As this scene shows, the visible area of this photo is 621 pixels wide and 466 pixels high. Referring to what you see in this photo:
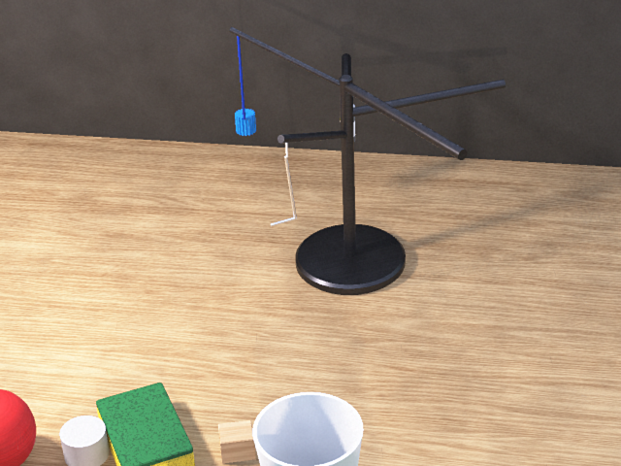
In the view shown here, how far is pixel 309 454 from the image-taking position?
112.6 centimetres

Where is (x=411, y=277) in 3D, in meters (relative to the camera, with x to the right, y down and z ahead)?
(0.111, 0.048, 1.418)

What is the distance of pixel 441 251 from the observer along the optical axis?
1455 millimetres

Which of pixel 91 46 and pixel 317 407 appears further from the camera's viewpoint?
pixel 91 46

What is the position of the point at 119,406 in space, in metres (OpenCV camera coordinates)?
(-0.179, 0.163, 1.221)

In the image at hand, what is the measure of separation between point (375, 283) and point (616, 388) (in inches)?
11.05

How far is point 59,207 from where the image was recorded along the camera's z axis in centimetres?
156.0

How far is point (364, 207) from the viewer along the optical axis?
1.535 m

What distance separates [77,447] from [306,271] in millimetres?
348

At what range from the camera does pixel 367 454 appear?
1195mm

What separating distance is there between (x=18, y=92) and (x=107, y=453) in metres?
0.640

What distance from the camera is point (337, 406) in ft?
3.585

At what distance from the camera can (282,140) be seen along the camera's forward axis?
1.251 m

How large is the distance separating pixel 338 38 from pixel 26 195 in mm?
424

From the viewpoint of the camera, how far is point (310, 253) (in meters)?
1.437

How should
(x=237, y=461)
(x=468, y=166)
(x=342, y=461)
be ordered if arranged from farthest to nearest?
1. (x=468, y=166)
2. (x=237, y=461)
3. (x=342, y=461)

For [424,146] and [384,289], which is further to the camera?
[424,146]

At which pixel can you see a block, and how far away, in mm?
[237,442], 1179 mm
